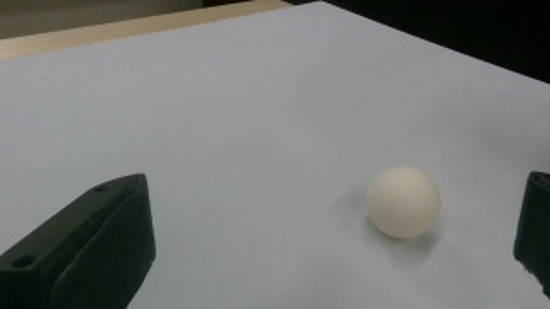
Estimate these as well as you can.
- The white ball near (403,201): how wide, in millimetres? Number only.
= 37
